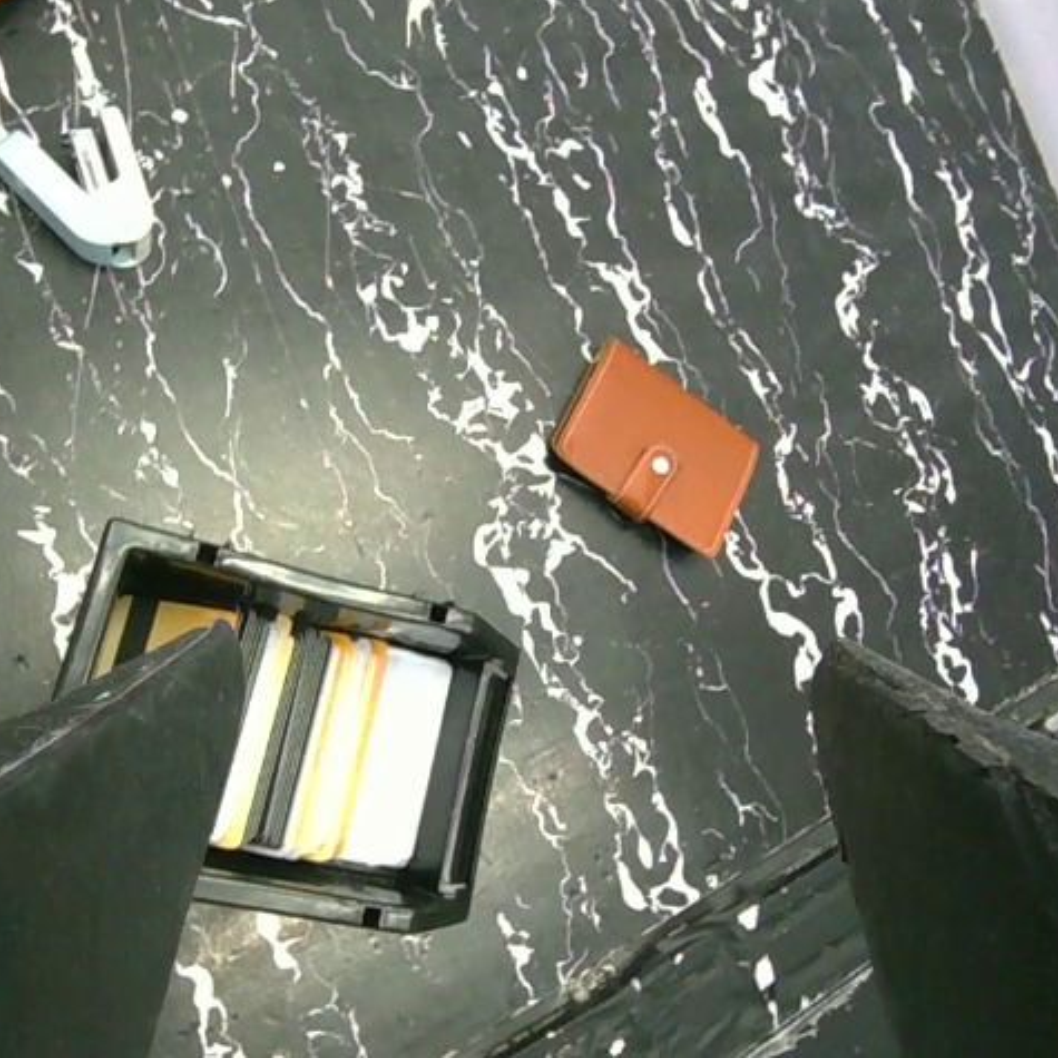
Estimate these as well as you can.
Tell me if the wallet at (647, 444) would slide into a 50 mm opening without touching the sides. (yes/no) No
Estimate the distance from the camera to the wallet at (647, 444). ~499 mm
